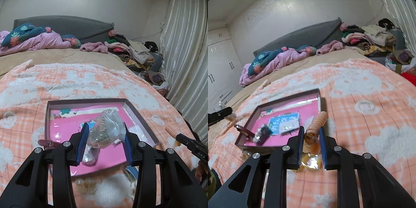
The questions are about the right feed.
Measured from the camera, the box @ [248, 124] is 13.3 inches away.
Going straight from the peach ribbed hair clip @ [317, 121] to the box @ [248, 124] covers 13.4 inches.
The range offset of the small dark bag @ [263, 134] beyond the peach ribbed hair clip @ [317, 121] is 5.1 inches.
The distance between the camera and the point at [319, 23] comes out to 61.3 inches.
